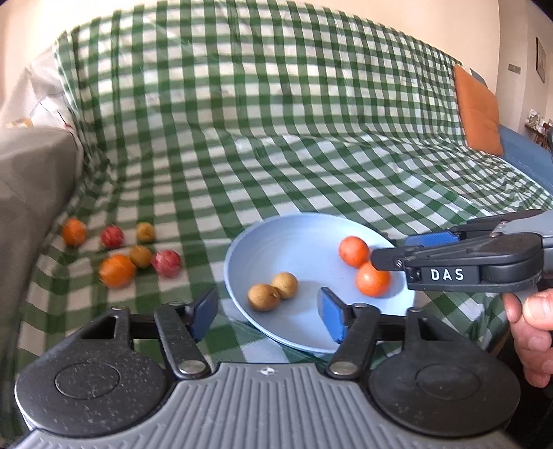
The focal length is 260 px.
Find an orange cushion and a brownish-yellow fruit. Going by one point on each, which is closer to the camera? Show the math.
Orange cushion: at (480, 134), depth ≈ 81.7 cm
Brownish-yellow fruit: at (263, 296), depth ≈ 21.9 cm
Comparison: 21.9 < 81.7
Answer: brownish-yellow fruit
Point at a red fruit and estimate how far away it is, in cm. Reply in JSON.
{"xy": [166, 261], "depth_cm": 25.2}
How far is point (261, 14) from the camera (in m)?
0.49
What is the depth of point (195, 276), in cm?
26.5
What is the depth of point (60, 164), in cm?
30.5
